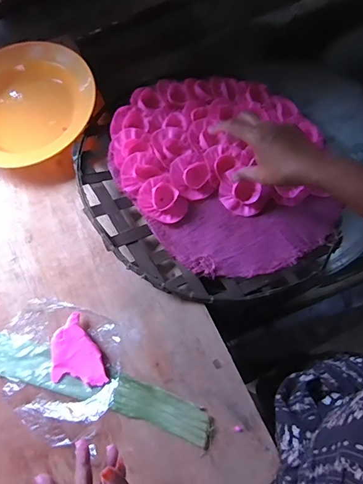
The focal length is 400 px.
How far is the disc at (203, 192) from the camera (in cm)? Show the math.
Edge pixels: (110, 143), (324, 143)
Actual size ≈ 32.4 cm
Apparent size = 324 − 110 = 214 px
Depth = focal length × actual size ÷ apparent size = 400 × 32.4 ÷ 214 = 60.6 cm
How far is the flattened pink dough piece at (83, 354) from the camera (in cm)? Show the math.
Edge pixels: (78, 312), (78, 379)
Actual size ≈ 8.5 cm
Apparent size = 379 − 312 = 67 px
Depth = focal length × actual size ÷ apparent size = 400 × 8.5 ÷ 67 = 50.7 cm
